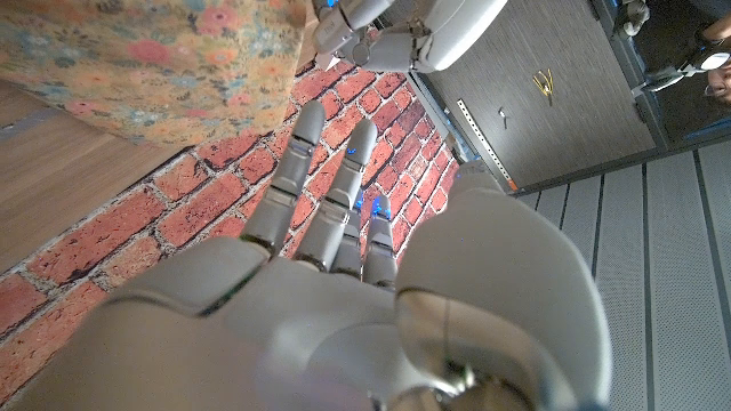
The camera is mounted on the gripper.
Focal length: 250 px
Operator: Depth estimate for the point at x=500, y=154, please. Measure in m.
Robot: Approximately 2.13 m
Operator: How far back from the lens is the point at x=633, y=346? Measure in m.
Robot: Approximately 1.06 m
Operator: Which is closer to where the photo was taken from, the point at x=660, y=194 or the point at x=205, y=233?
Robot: The point at x=205, y=233
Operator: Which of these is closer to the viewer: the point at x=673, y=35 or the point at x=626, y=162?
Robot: The point at x=673, y=35
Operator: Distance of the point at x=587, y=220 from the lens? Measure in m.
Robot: Approximately 1.63 m
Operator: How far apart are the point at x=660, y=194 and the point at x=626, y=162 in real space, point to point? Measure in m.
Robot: Approximately 0.35 m
